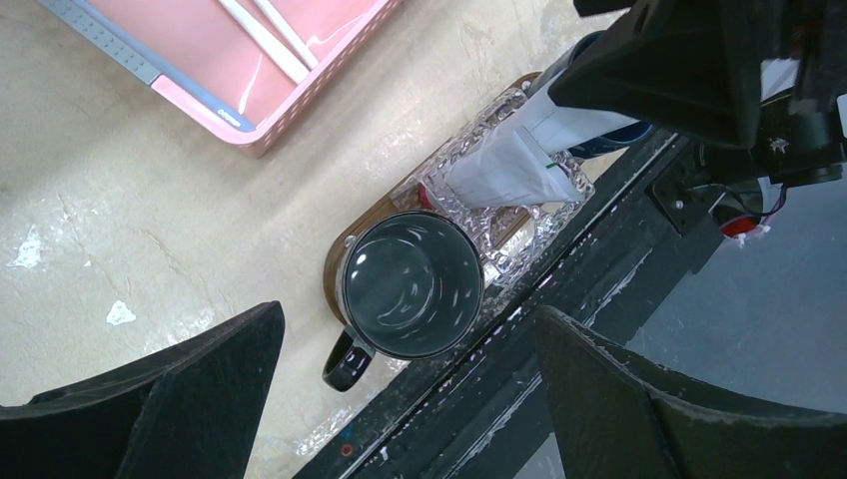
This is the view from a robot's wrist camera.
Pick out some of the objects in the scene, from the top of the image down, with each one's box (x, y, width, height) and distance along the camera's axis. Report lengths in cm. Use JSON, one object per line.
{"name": "white stick", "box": [218, 0, 92, 84], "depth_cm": 34.8}
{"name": "white stick", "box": [254, 0, 64, 70], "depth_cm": 35.2}
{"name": "pink plastic basket", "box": [39, 0, 364, 158], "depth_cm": 33.5}
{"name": "blue-gray plastic strip", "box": [38, 0, 218, 132], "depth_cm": 24.5}
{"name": "dark blue cup", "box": [529, 31, 123, 128], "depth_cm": 32.6}
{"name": "wooden tray", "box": [323, 73, 216, 250], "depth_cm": 34.7}
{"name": "clear plastic wrapper", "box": [392, 82, 202, 204], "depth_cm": 29.3}

